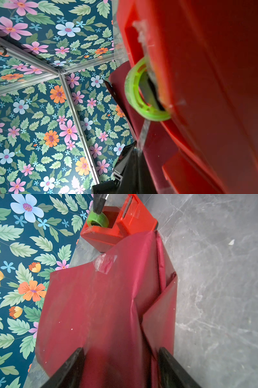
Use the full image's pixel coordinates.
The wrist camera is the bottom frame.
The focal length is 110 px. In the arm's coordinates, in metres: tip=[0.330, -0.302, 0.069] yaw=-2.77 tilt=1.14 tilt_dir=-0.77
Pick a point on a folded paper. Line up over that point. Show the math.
Folded paper: pixel (107, 303)
Where the gripper would land: (121, 354)
Offset right in the image ≈ 0.007 m (measured in the arm's xy plane; from this camera angle, the point appears left of the landing spot)
Offset up in the image ≈ 0.035 m
Image right, in the arm's axes = (cos(yaw), sin(yaw)) = (cos(-2.77), sin(-2.77)) = (-0.932, -0.363)
Image up, in the arm's axes = (-sin(yaw), cos(yaw)) = (0.363, -0.932)
Move = offset right × image right + offset up × image up = 0.007 × (-0.932, -0.363) + 0.035 × (0.363, -0.932) = (0.006, -0.035) m
New position = tip + move = (0.330, -0.302) + (0.006, -0.035) = (0.336, -0.337) m
Distance to move = √(0.006² + (-0.035)²) = 0.036 m
Lined up before moving (within 0.02 m)? 0.036 ≥ 0.02, so no
